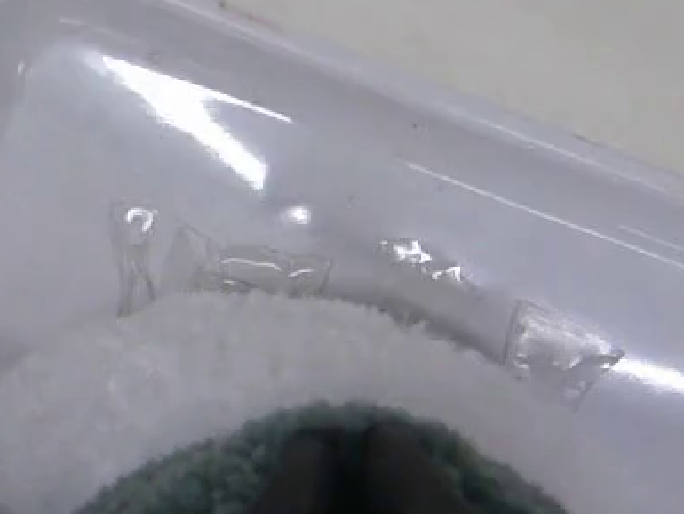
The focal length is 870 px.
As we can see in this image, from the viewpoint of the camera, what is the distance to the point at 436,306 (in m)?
0.231

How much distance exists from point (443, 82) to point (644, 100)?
0.050 metres

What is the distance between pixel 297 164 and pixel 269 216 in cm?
1.5

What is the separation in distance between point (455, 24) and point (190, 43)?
0.066 meters

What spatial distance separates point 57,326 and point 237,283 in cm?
5.0

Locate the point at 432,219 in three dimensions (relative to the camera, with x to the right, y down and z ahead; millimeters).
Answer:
(23, -10, 228)

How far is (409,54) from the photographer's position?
0.726ft

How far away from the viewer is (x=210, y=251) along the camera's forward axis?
0.753 ft

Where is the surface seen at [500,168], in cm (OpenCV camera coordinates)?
(4.0, -2.3, 22.6)

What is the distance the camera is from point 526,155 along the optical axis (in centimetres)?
22.5

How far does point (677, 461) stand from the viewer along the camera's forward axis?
0.237m

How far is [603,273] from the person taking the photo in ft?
0.753

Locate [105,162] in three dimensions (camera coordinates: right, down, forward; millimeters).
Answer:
(-61, -24, 227)

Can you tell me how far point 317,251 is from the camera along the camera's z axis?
229 millimetres

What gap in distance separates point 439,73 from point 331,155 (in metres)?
0.034

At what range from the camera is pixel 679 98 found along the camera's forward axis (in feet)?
0.736

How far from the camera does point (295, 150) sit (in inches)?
8.90

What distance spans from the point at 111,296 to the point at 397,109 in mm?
90
